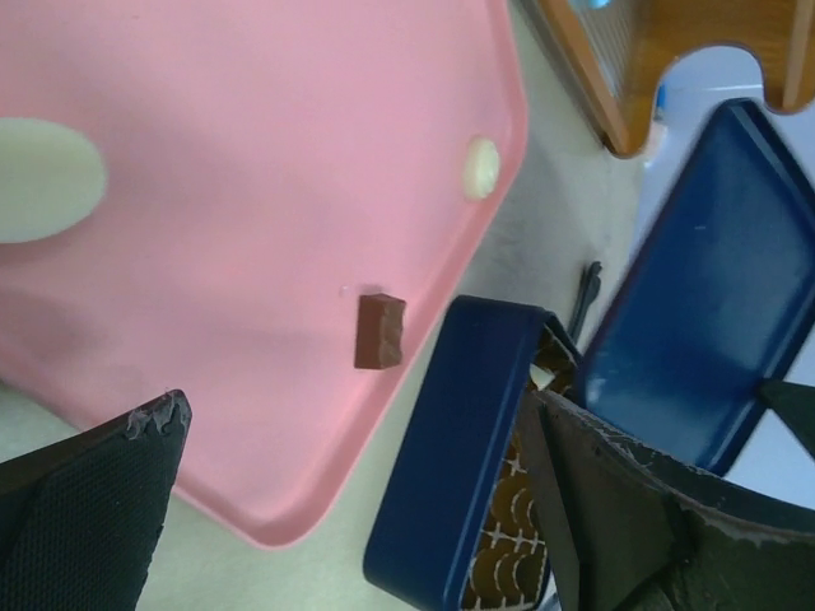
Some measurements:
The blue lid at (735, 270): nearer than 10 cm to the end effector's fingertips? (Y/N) N
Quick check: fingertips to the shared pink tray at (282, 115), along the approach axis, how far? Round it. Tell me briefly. Roughly 11 cm ahead of the tips.
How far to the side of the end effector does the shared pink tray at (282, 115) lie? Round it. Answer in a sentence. It's 3 cm to the left.
